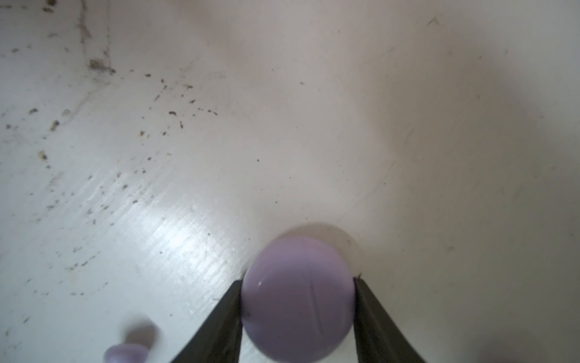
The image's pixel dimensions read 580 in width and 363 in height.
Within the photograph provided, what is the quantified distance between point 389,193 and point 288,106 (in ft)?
0.21

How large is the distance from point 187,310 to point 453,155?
0.493 feet

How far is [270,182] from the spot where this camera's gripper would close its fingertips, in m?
0.05

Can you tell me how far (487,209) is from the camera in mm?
107

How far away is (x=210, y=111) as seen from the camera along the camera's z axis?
3.74 inches

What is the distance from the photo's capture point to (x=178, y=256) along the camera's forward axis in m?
0.10

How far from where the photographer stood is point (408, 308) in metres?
0.10

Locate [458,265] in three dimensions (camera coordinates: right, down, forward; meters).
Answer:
(0.084, 0.044, 0.106)

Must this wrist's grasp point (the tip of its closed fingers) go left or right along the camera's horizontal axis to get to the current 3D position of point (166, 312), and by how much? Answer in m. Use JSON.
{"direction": "left", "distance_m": 0.061}

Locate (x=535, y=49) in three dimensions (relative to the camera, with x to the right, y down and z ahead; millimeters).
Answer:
(125, -62, 107)

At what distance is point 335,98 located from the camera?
0.325ft

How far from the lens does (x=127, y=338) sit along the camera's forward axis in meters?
0.10

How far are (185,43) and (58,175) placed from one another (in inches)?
3.12

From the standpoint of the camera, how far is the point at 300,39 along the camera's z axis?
0.10 metres

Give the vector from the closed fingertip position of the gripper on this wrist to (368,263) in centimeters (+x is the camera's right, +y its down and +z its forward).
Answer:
(3.7, -0.9, 0.9)

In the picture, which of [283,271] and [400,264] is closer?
[283,271]

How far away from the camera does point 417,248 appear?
0.343ft

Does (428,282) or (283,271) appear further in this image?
(428,282)

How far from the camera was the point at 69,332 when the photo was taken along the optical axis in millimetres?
93

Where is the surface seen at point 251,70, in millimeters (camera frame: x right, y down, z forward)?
(-21, -47, 96)

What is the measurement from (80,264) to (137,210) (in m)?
0.03

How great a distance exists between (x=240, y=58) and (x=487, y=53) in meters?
0.12

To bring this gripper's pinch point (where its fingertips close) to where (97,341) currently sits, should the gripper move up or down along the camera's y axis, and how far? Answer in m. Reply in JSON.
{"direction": "down", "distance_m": 0.021}

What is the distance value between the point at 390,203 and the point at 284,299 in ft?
0.21
